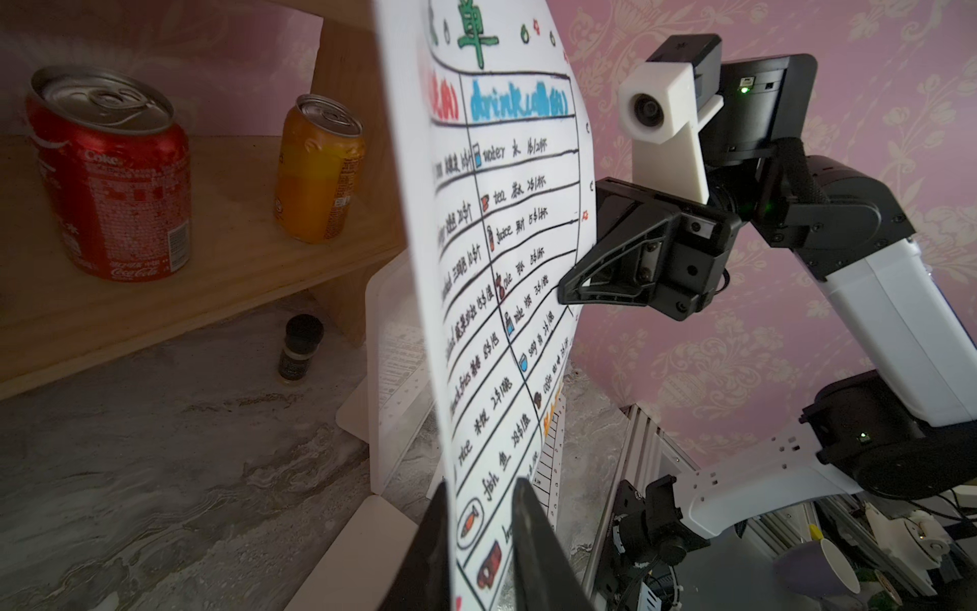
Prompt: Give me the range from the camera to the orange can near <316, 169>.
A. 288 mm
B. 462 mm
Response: A

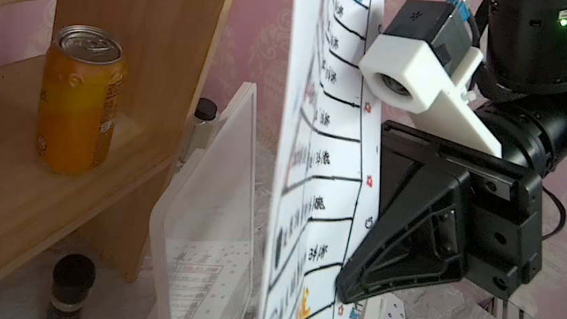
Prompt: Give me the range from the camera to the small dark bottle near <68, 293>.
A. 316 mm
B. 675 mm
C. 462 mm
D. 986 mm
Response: C

